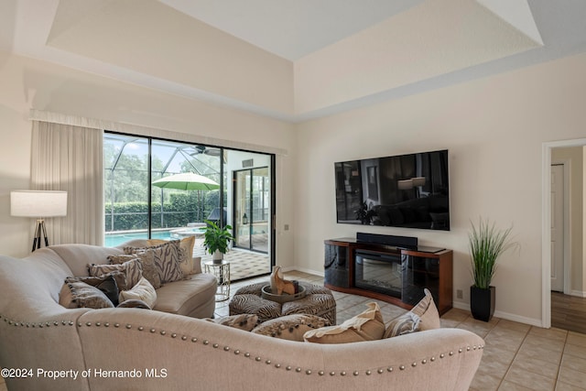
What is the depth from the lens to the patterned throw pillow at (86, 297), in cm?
170.2
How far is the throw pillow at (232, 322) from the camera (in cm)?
136.0
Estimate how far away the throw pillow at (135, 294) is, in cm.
235.8
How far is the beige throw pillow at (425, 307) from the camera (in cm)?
130.4
